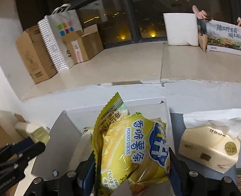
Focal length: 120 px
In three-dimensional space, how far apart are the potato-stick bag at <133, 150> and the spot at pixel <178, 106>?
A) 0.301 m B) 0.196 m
A) 0.301 m

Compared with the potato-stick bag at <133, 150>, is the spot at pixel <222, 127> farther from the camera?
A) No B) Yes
B) Yes

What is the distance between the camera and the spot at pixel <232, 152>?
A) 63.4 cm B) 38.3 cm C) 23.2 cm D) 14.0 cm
D) 14.0 cm

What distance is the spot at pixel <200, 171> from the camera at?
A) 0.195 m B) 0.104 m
A) 0.195 m

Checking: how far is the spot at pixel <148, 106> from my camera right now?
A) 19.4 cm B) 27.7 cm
B) 27.7 cm

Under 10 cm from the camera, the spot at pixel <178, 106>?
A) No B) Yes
A) No

